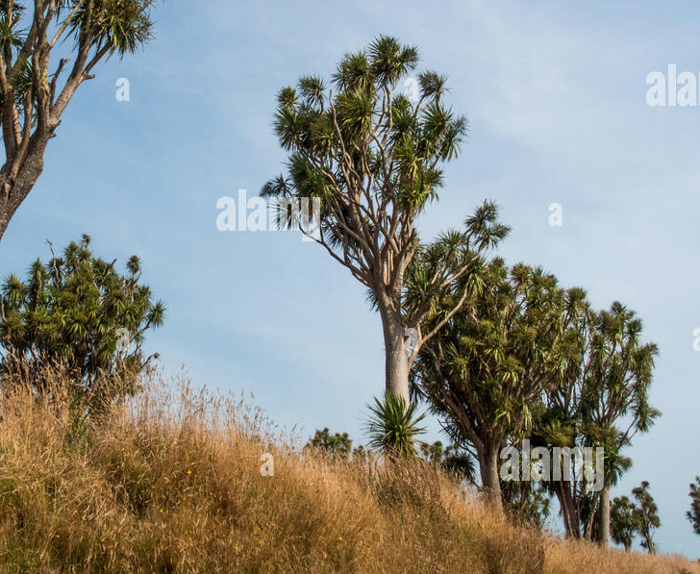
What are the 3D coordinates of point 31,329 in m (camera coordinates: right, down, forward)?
(-12.46, 1.67, 27.26)

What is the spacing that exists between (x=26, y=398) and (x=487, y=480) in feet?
70.5

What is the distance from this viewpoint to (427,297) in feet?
78.8

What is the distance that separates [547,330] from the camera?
29.5 metres

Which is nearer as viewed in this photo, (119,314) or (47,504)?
(47,504)

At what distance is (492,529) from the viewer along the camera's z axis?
12.2m

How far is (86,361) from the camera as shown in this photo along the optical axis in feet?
92.4

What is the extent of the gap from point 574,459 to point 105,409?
25113mm

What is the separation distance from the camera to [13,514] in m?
7.19

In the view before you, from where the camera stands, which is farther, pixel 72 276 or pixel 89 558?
pixel 72 276

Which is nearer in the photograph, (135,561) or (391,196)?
(135,561)

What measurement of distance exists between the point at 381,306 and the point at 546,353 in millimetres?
8872

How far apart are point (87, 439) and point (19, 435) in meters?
0.92

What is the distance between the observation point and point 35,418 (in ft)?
27.9

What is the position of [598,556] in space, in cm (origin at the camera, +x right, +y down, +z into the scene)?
(493, 539, 1545)

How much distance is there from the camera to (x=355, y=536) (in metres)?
9.06

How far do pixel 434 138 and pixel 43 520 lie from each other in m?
18.1

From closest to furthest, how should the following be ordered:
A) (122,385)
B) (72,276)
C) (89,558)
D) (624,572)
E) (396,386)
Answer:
1. (89,558)
2. (122,385)
3. (624,572)
4. (396,386)
5. (72,276)

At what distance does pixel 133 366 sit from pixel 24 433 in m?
2.62

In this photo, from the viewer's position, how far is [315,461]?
35.0 ft

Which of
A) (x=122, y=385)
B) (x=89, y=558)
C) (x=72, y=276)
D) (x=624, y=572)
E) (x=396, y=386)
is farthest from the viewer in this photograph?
(x=72, y=276)

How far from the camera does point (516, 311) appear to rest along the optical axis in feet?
98.3

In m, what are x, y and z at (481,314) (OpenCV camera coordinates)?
(4.99, 1.05, 28.89)
